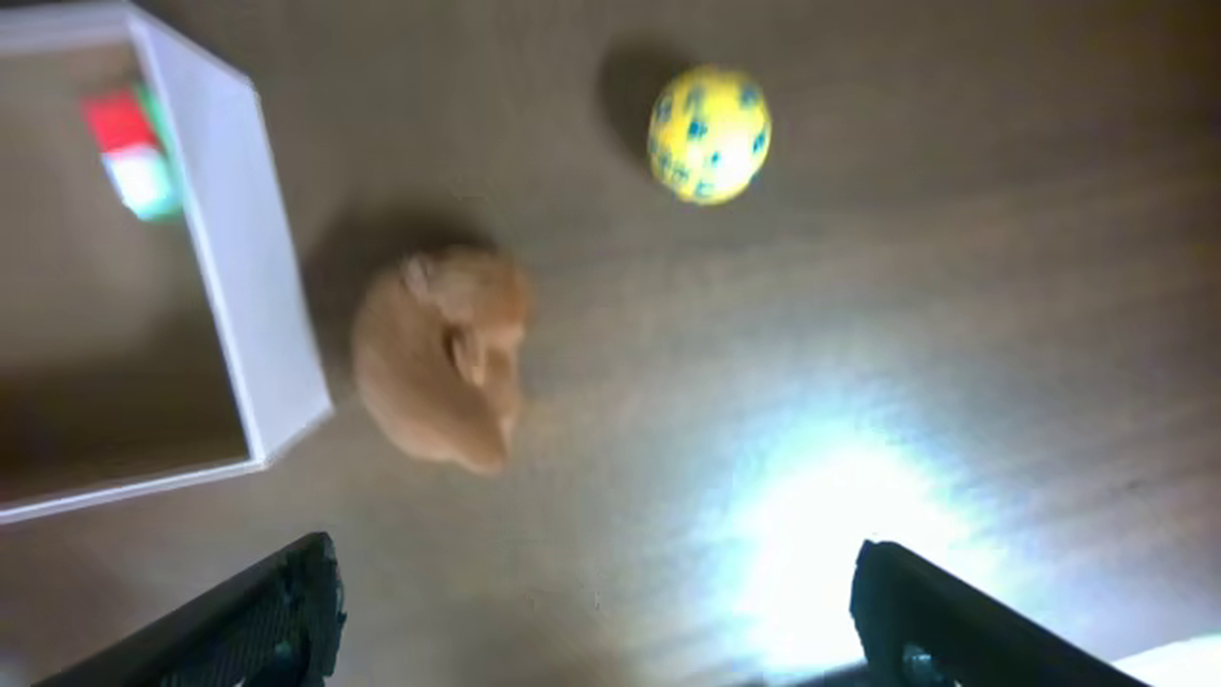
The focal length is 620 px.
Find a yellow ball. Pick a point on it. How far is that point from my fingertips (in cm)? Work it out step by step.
Where the fingertips would meet: at (603, 568), depth ≈ 9.5 cm
Yellow ball: at (710, 130), depth ≈ 30.6 cm
Ahead = object depth − fingertip depth = 30.6 − 9.5 = 21.1 cm
Right of the fingertips ≈ 5.3 cm
Down from the fingertips ≈ -13.9 cm
Total distance = √(ahead² + right² + down²) = √(21.1² + 5.3² + (-13.9)²) = 25.8 cm
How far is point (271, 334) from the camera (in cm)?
29.8
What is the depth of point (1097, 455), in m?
0.44
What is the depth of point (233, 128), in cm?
29.7
